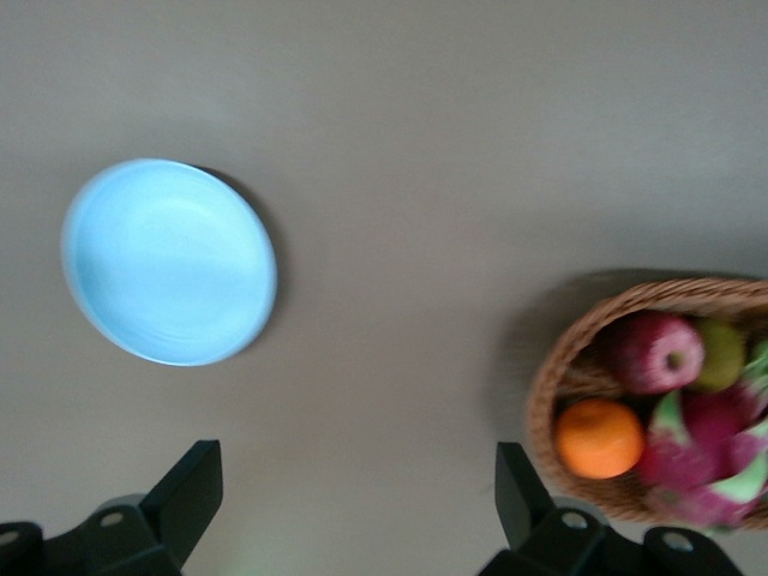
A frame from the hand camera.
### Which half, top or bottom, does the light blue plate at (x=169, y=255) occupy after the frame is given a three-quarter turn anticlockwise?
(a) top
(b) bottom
(a)

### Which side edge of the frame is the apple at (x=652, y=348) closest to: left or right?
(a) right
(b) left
(a)

